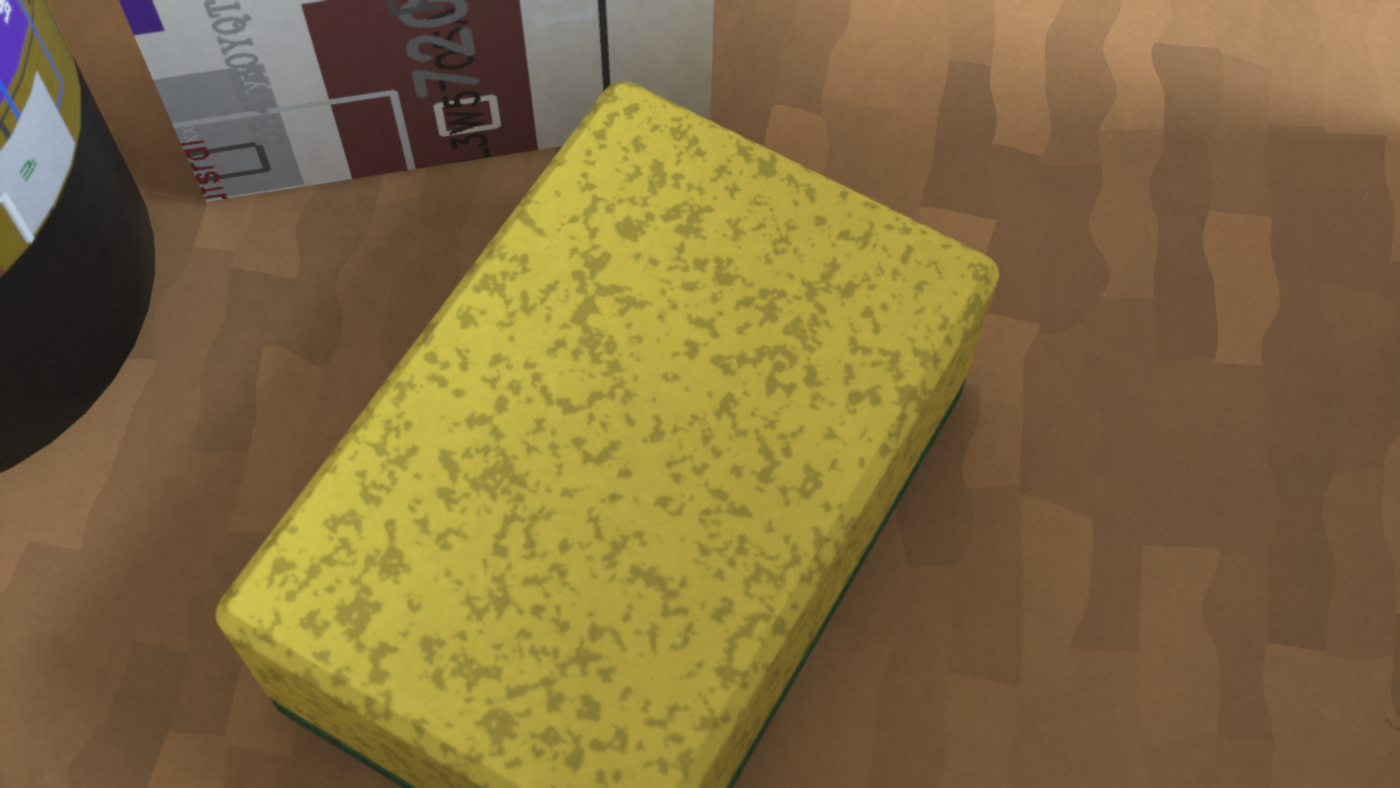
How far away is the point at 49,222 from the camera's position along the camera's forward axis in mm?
241

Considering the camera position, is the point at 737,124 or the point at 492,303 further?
the point at 737,124

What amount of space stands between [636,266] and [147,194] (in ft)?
0.317

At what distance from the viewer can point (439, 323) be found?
23.6 cm

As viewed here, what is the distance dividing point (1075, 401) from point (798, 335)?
0.197 feet

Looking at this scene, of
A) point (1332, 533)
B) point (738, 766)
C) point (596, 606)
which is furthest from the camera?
point (1332, 533)

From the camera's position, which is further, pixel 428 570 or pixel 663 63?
pixel 663 63

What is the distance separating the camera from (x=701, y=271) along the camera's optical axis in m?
0.240

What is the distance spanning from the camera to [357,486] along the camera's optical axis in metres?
0.225

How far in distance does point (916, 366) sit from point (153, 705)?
0.386ft

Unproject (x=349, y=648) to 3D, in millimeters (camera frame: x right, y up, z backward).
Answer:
(-43, -31, -215)

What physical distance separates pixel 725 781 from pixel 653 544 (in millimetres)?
36

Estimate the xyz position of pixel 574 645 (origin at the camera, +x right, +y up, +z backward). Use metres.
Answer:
(-0.015, -0.031, -0.216)

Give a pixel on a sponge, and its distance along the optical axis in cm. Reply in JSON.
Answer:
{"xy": [617, 470], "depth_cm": 22.7}

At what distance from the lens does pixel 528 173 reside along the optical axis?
11.50 inches

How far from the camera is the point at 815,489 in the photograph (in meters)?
0.226

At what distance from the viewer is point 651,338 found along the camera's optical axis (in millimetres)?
235

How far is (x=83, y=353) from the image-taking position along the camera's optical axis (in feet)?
0.862
